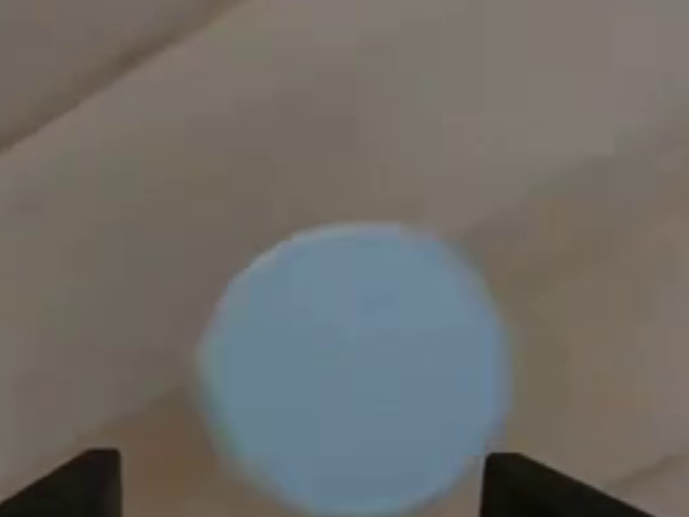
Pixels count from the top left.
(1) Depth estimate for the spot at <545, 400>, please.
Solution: Its depth is about 15.4 cm.
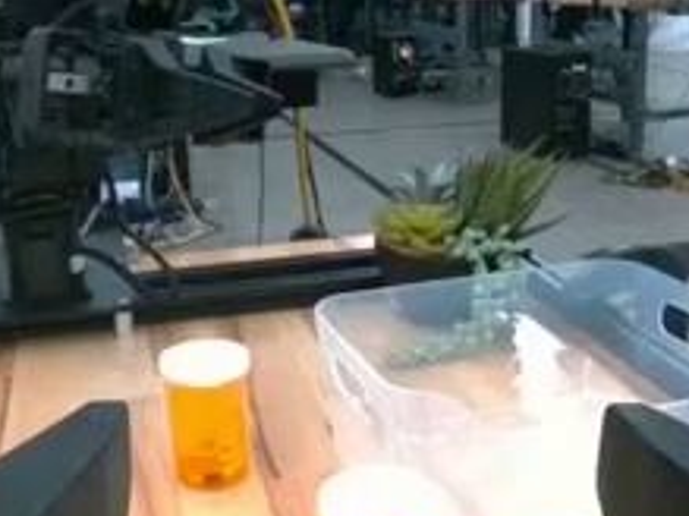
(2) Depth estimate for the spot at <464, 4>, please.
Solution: Its depth is about 573.4 cm.
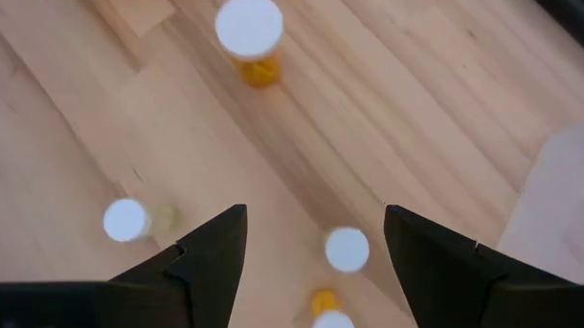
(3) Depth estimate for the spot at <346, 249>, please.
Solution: Its depth is about 18.9 cm.
